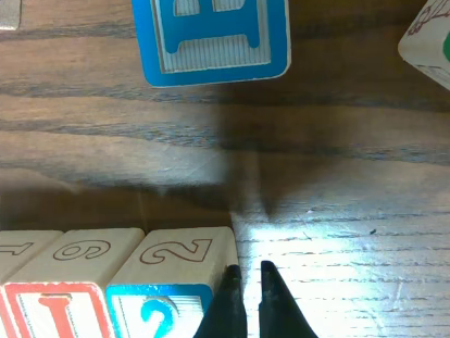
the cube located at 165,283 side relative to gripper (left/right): left
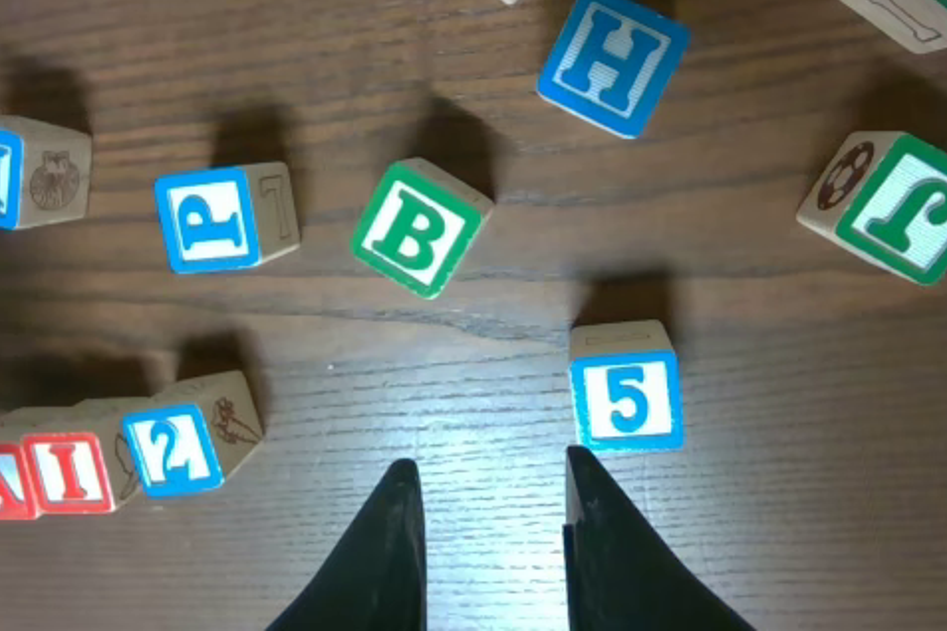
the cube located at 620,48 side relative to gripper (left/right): right
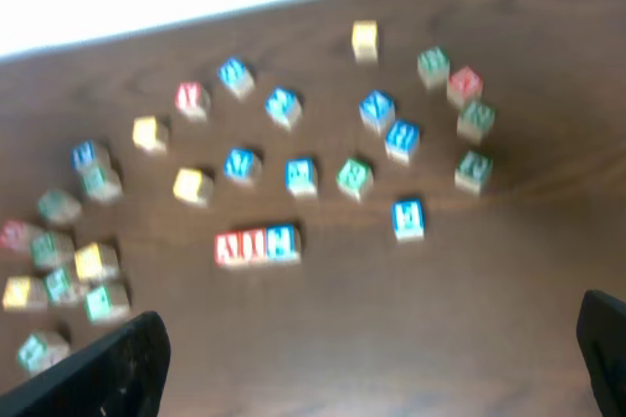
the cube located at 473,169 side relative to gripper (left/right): right
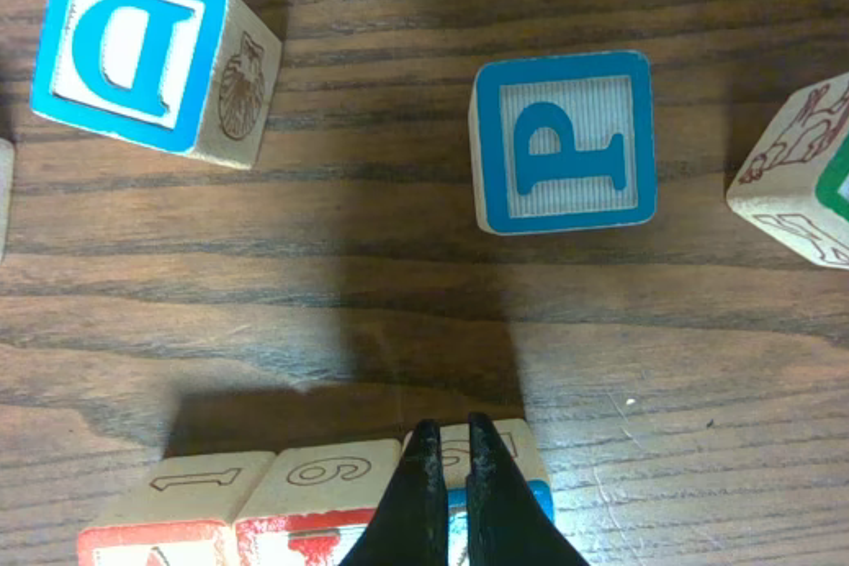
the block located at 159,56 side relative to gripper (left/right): left
